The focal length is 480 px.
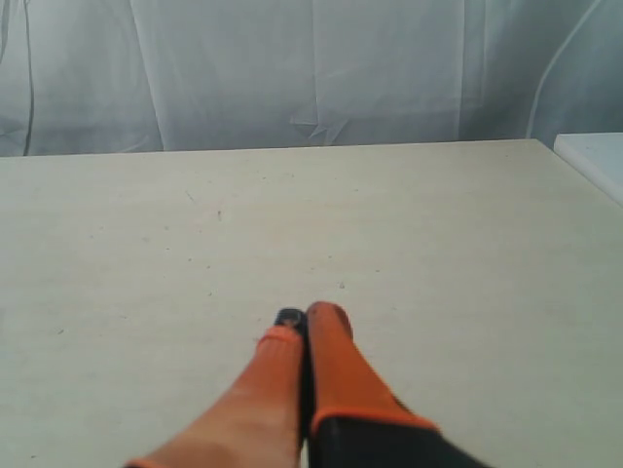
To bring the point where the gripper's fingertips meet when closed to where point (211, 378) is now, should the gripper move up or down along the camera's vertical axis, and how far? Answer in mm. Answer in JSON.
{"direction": "down", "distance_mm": 82}

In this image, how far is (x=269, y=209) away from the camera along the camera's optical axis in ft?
1.71

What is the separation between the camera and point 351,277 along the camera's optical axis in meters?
0.42

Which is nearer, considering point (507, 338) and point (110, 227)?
point (507, 338)

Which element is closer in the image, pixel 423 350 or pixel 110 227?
pixel 423 350

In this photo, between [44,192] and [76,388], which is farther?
[44,192]

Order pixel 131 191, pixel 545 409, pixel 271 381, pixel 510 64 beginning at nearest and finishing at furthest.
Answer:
1. pixel 271 381
2. pixel 545 409
3. pixel 131 191
4. pixel 510 64

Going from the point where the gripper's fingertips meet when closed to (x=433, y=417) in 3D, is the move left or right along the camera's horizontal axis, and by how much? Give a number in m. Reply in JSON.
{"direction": "right", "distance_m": 0.078}

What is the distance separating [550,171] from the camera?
57.6 centimetres

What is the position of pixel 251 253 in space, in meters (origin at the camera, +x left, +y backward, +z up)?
(0.056, -0.455, -0.036)

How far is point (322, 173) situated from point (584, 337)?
1.082 ft

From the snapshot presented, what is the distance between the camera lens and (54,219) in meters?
0.52

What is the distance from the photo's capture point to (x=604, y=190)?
0.56 metres

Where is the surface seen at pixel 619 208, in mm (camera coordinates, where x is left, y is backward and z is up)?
(-320, -501, 8)

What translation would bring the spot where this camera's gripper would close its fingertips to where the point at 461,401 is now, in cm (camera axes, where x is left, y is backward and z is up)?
(-9.9, -19.5, -8.9)

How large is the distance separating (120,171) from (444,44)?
1.579 feet

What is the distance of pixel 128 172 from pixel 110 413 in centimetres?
35.9

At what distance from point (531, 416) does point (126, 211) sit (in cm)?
42.7

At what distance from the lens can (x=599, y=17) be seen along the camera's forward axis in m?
0.69

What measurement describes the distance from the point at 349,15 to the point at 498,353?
502mm

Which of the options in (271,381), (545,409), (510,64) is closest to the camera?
(271,381)

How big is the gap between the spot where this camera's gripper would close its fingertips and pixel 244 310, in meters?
0.28

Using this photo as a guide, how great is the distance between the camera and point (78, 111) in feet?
2.38

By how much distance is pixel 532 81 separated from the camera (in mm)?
733

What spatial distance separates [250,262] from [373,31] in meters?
0.41

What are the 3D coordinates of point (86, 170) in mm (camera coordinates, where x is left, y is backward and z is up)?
(285, -614, 58)

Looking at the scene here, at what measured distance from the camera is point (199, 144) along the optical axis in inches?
29.76
